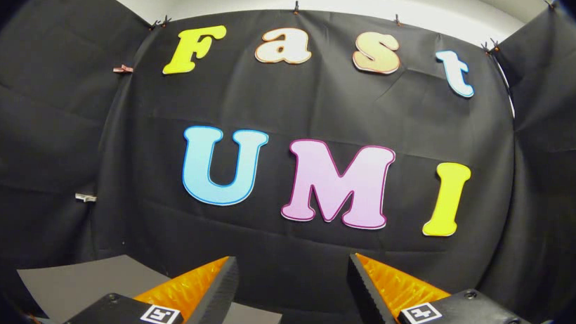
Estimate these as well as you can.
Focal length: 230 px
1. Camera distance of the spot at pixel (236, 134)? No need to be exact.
79 cm.
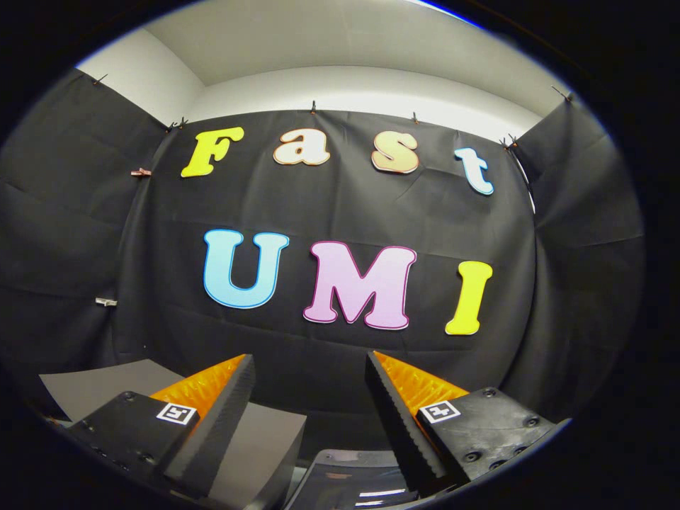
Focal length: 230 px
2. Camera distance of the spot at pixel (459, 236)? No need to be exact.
79 cm.
